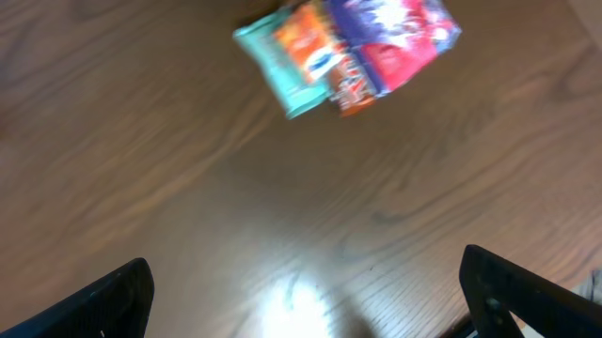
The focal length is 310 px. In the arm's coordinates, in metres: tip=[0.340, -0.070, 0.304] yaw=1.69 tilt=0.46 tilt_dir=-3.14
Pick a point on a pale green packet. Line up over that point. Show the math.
Pale green packet: at (299, 95)
Where the gripper would land: (286, 199)
Gap right in the picture ≈ 0.016 m
Gap up in the picture ≈ 0.135 m
Picture right, in the arm's axes = (cos(yaw), sin(yaw)) = (cos(1.69), sin(1.69)) = (-0.119, 0.993)
Picture up, in the arm's axes = (-sin(yaw), cos(yaw)) = (-0.993, -0.119)
Move = gap right × picture right + gap up × picture up = 0.016 × (-0.119, 0.993) + 0.135 × (-0.993, -0.119) = (-0.136, 0.000) m
New position = tip + move = (0.340, -0.070) + (-0.136, 0.000) = (0.204, -0.070) m
Distance to move = √((-0.136)² + 0.000²) = 0.136 m
Lined up to begin with (within 0.02 m)? 0.136 ≥ 0.02, so no
